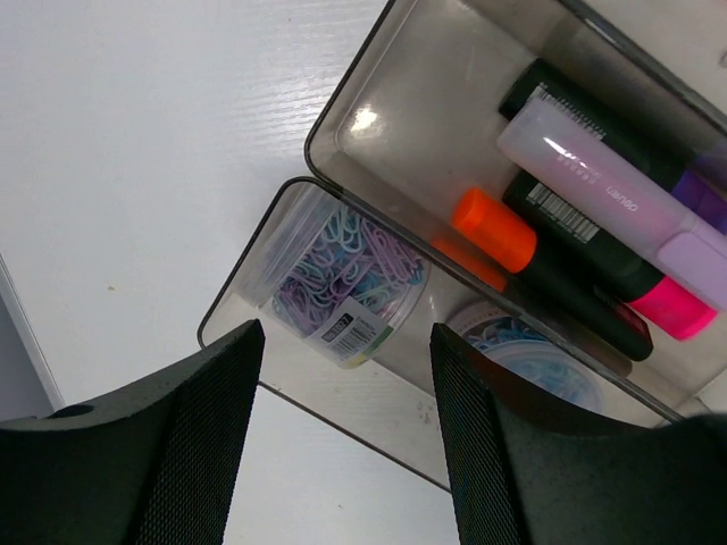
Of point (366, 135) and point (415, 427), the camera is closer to point (366, 135).
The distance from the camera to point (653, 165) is 7 inches.
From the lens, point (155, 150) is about 8 inches away.
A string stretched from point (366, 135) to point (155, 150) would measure 4 inches.
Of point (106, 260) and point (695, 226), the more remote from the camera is point (106, 260).
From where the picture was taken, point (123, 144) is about 8 inches away.
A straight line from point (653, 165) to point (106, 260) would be 10 inches long.
